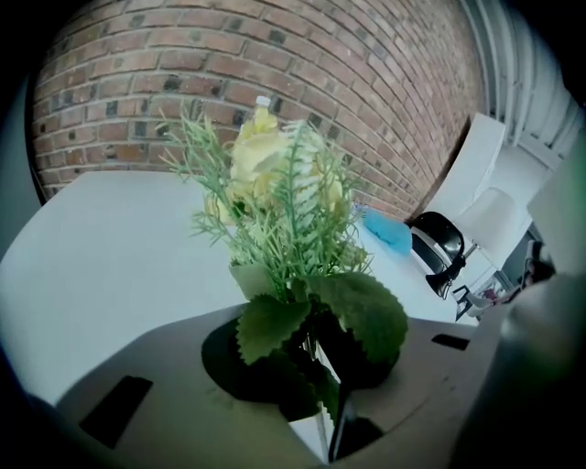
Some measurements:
From the viewpoint of this photo, the spot at pixel x=385, y=156 is 49.5cm away.
Measured from the camera, the spot at pixel x=399, y=226 is 41.2cm away.
Between the spot at pixel x=395, y=136 and the spot at pixel x=390, y=131, the distance is 4.2cm.
Out of the spot at pixel x=395, y=136 and the spot at pixel x=227, y=130, the one further from the camera is the spot at pixel x=395, y=136.
The distance from the camera to the spot at pixel x=386, y=244 is 42.7cm.
The distance from the camera to the spot at pixel x=390, y=131 is 41.7cm.
Measured in 3D, the distance from the spot at pixel x=386, y=244 to the spot at pixel x=227, y=130 is 58.6cm.
The spot at pixel x=385, y=156 lies at a distance from the spot at pixel x=399, y=226 of about 32.5cm.
